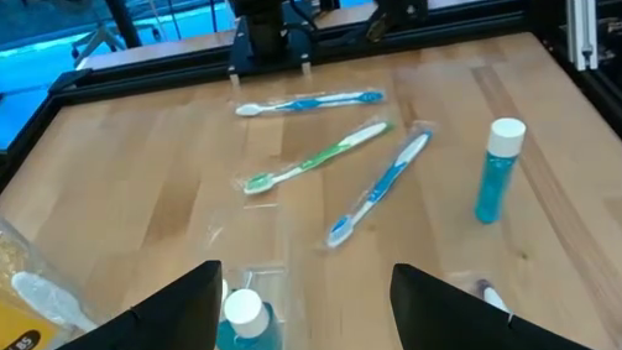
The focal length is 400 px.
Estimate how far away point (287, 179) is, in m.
0.435
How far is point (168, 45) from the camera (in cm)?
71.8
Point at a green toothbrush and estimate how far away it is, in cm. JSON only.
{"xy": [262, 181], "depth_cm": 43.7}
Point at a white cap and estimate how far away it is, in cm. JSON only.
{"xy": [507, 129], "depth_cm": 29.0}
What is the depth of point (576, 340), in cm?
26.8
